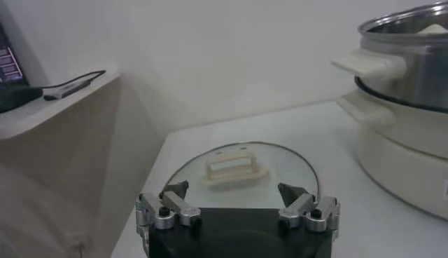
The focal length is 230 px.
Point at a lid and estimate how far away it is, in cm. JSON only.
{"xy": [234, 176], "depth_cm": 38.1}
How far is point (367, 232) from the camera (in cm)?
28.8
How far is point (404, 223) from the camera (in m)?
0.287
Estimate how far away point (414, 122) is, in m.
0.250
